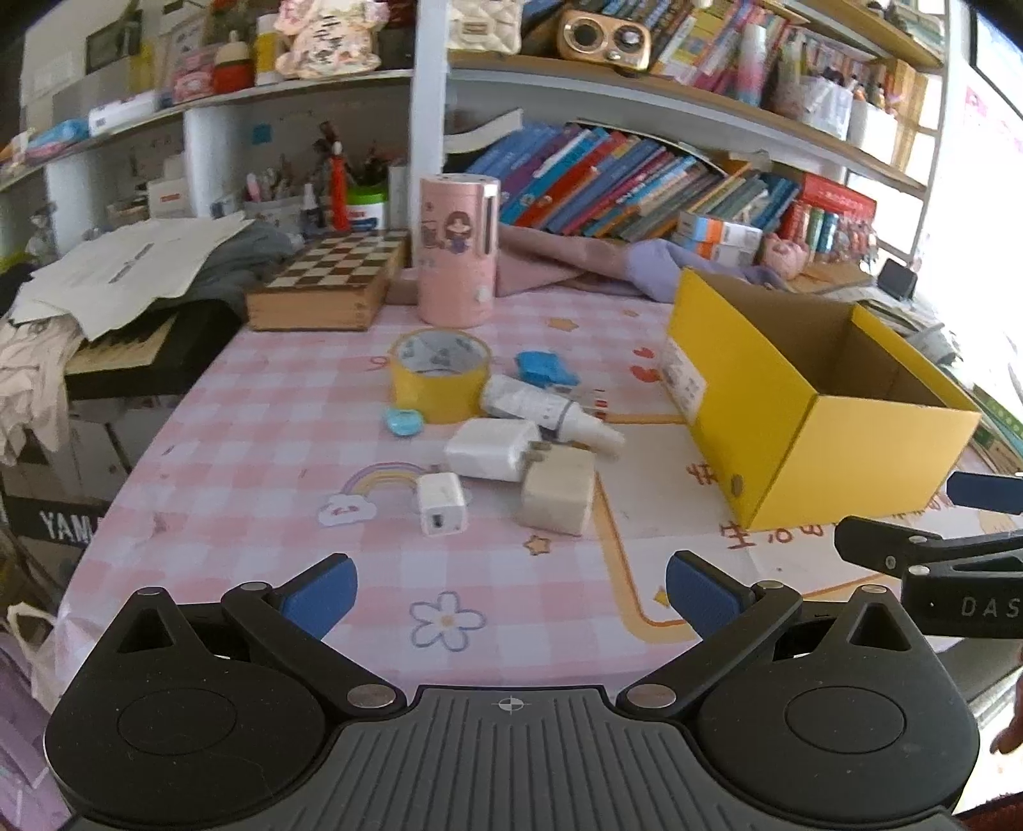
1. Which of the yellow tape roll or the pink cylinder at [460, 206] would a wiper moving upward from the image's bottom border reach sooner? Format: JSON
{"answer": "the yellow tape roll"}
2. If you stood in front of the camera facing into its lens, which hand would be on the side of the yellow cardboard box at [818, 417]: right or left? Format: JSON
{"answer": "left"}
